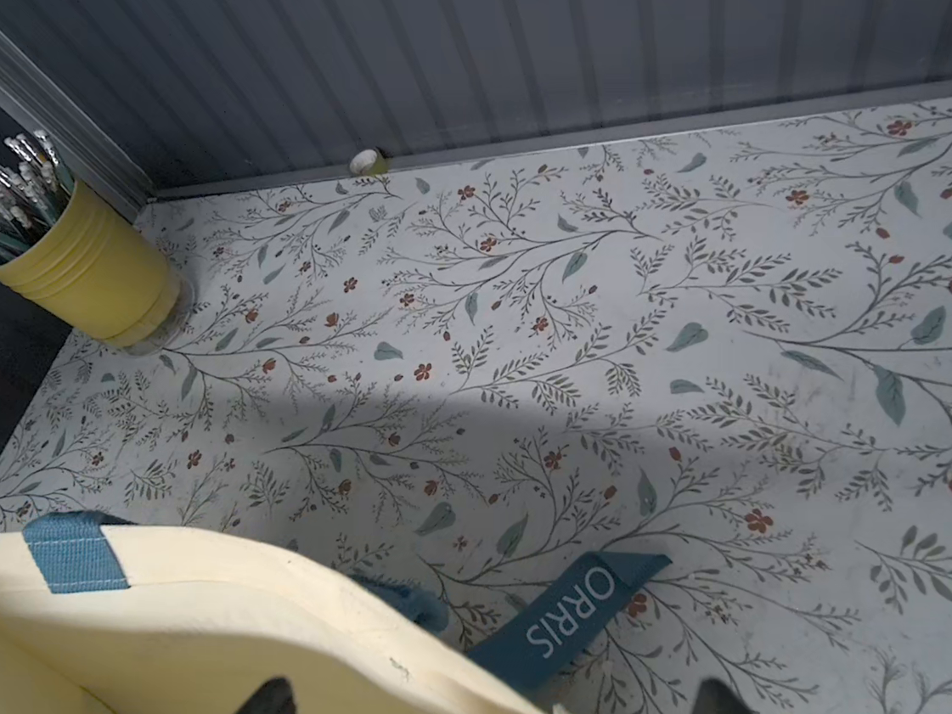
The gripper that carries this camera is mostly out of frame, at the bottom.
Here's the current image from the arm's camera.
Q: Can you see if the blue tag is left of the fingertips?
a: No b: Yes
A: a
Q: Along the gripper's forward direction, how far do the fingertips have left to the blue tag?
a: 0.195m b: 0.069m c: 0.116m
A: a
Q: Is the blue handle on the left or right of the gripper as seen in the photo?
a: left b: right
A: a
Q: what's the forward distance to the blue handle from the fingertips along the gripper's axis
a: 0.049m b: 0.095m
A: b
